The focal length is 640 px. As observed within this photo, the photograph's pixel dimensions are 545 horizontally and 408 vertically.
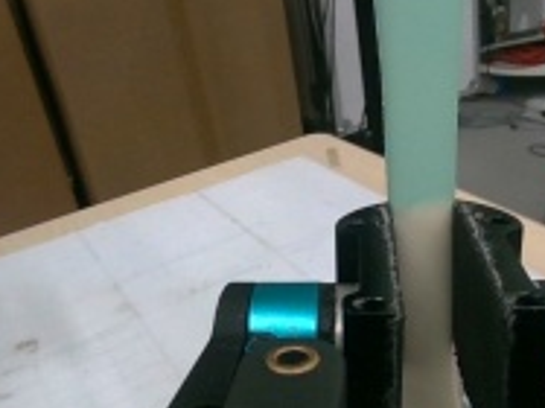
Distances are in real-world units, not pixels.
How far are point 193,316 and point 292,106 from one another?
178.3 cm

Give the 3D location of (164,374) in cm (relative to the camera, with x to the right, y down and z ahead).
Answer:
(-7.0, 11.4, 43.1)

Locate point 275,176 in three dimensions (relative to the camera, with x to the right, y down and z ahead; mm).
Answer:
(6, -30, 712)

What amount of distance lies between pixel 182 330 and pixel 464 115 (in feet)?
8.009

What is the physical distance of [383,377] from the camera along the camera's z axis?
0.075m

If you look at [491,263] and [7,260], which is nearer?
[491,263]

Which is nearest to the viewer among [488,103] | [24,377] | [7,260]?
[24,377]

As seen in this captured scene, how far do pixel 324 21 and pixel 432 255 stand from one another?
153.8 centimetres

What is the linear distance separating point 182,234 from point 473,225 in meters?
0.543

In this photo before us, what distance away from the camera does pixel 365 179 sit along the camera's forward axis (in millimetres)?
685

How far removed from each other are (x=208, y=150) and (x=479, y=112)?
49.30 inches

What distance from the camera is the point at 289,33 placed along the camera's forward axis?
217.2cm

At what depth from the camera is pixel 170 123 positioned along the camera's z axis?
6.738 feet

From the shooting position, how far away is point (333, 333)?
7.9 centimetres

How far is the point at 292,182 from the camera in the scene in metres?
0.688

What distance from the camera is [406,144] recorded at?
0.094 metres

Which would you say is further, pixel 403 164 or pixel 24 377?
pixel 24 377

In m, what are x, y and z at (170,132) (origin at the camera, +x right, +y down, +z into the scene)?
(-0.310, -0.221, 2.062)

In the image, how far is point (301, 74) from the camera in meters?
2.233

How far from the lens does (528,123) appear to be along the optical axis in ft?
8.071

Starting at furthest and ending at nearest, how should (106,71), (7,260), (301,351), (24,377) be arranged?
(106,71), (7,260), (24,377), (301,351)

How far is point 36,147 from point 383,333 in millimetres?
2051

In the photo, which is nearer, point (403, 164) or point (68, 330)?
point (403, 164)
